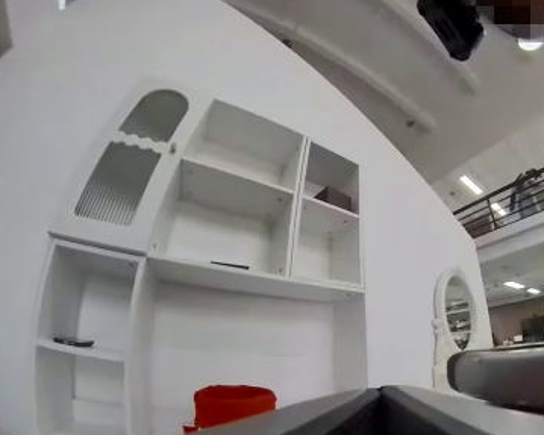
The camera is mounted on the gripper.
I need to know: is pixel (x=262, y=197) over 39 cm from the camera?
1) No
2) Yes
2) Yes
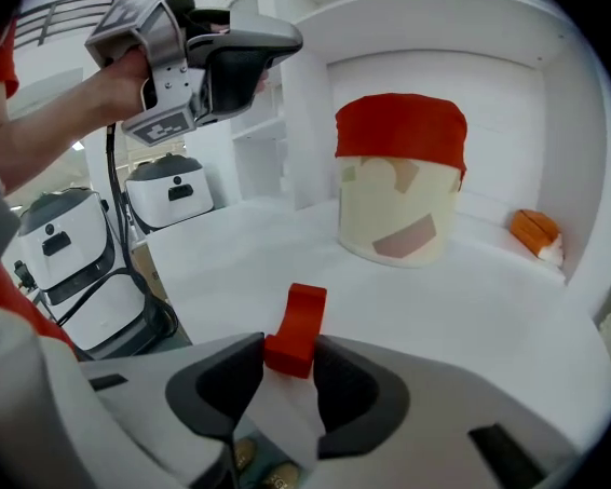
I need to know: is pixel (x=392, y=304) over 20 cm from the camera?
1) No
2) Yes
1) No
